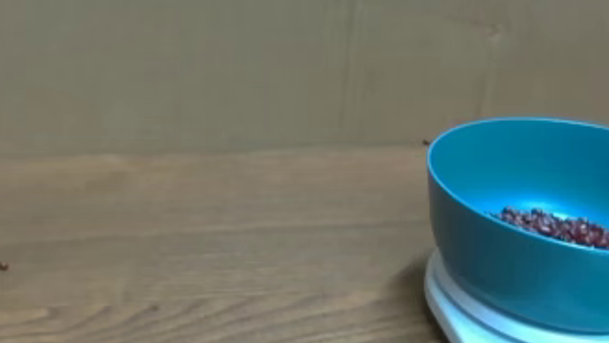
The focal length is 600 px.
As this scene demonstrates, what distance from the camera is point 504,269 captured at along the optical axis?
1.000 ft

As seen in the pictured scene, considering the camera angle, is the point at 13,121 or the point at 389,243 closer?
the point at 389,243

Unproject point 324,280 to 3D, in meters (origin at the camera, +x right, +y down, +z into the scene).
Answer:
(0.014, 0.076, 0.416)

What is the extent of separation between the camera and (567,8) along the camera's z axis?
0.617 metres

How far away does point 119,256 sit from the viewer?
16.94 inches

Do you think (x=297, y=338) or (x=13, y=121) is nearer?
(x=297, y=338)

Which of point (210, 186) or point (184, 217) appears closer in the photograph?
point (184, 217)

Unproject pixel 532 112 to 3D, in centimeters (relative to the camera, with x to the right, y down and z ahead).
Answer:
(23.9, -6.1, 65.9)

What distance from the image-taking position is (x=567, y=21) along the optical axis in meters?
0.623

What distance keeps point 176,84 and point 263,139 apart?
0.340 feet

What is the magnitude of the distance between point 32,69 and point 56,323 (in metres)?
0.286

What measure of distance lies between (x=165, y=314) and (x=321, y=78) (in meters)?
0.310

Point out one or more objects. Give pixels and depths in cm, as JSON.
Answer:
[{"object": "bowl", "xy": [559, 292], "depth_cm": 29.3}]

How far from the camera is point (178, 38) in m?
0.563

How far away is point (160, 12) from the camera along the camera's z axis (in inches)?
21.67

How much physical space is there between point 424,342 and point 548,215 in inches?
5.01

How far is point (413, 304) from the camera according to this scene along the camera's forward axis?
0.397m

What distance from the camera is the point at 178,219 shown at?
48.3cm
